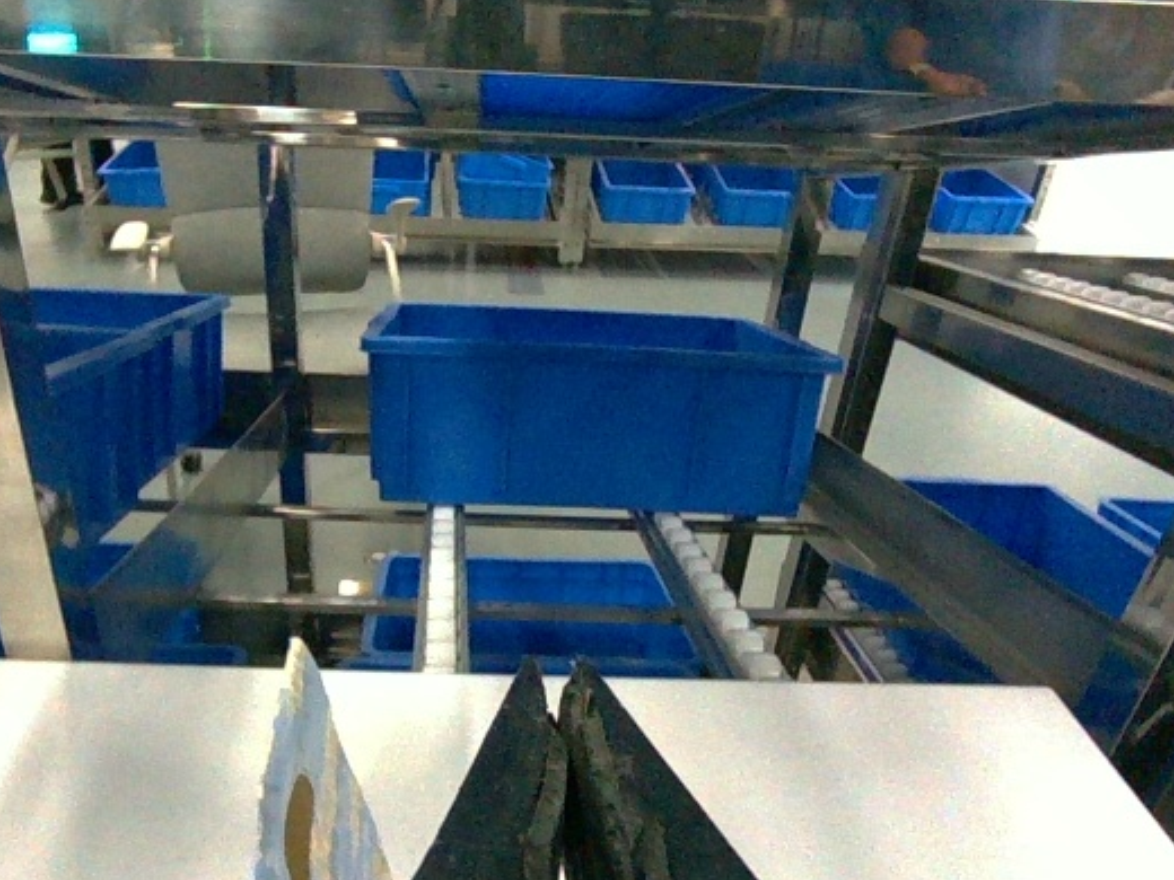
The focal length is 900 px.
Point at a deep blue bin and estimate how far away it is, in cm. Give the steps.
Pixel: (714, 425)
Edge pixels: (373, 401), (813, 418)
Apparent span = √((813 − 373)² + (418 − 401)²) = 440 px
Actual span ≈ 43.5 cm
Distance = focal length × actual span ÷ apparent span = 900 × 43.5 ÷ 440 = 89.0 cm
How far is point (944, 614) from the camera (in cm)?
74.7
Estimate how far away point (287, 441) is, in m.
1.168
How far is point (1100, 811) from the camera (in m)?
0.440
